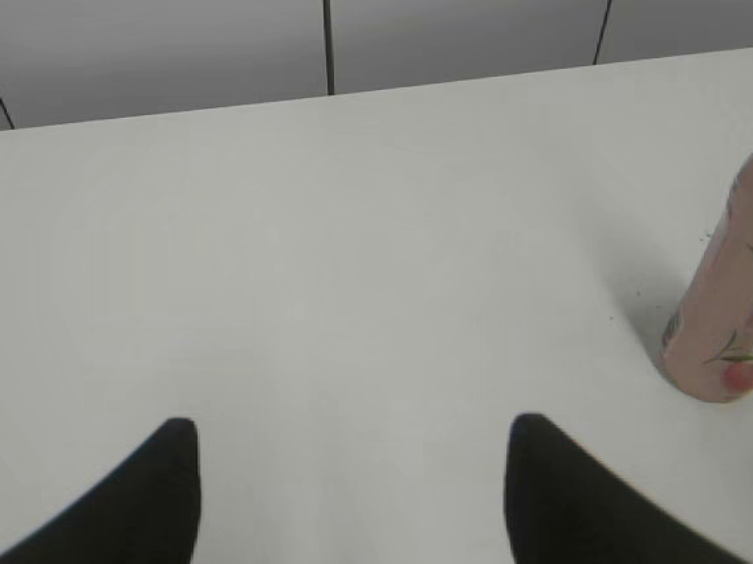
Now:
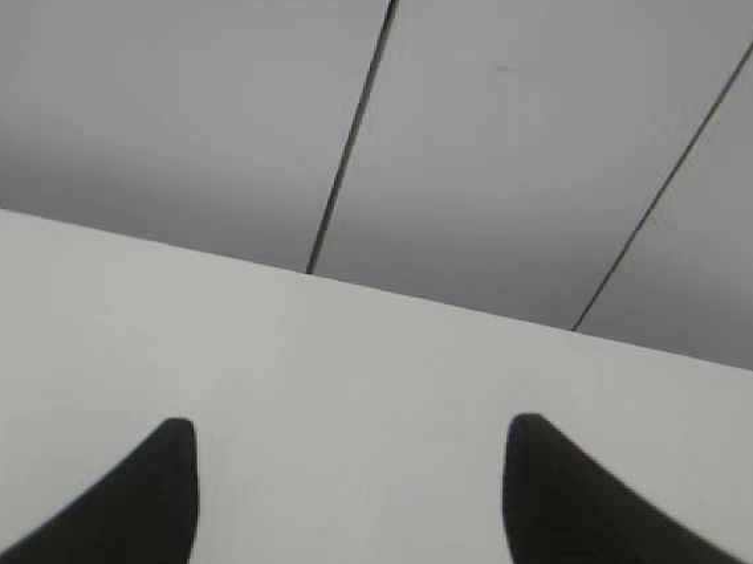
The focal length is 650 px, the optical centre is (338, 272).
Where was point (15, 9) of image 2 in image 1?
out of view
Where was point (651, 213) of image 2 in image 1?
out of view
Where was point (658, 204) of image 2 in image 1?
out of view
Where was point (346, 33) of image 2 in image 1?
out of view
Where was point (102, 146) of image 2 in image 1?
[158, 21]
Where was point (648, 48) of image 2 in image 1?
out of view
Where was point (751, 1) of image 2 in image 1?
out of view
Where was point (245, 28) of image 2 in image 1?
out of view
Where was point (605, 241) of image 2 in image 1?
out of view
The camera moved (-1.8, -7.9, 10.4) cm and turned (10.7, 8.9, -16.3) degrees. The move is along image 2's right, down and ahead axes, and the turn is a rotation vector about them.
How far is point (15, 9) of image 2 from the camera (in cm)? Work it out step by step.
Match in image 1: out of view, so can't triangulate
Estimated depth ≈ 52.3 cm
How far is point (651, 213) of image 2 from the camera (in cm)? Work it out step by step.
Match in image 1: out of view, so can't triangulate
Estimated depth ≈ 67.3 cm
